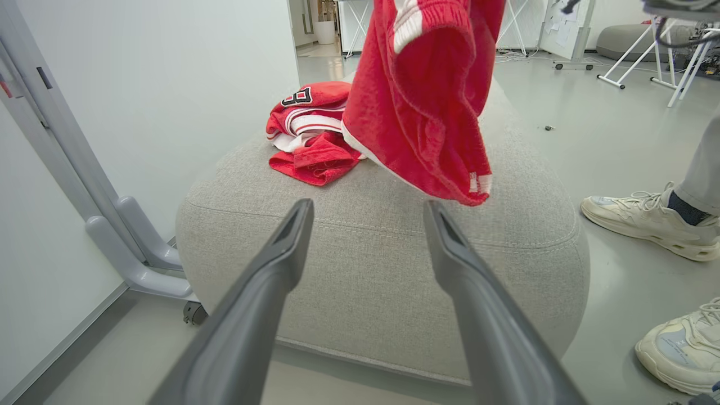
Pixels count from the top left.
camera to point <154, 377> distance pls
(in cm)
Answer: Approx. 48.0 cm.
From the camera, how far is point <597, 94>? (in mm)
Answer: Approx. 2266 mm.
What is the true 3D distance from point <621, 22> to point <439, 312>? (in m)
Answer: Approx. 5.397 m.
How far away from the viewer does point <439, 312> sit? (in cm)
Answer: Approx. 30.0 cm.
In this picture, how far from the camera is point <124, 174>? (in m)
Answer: Approx. 0.565 m.
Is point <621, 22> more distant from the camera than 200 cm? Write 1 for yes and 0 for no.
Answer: 1
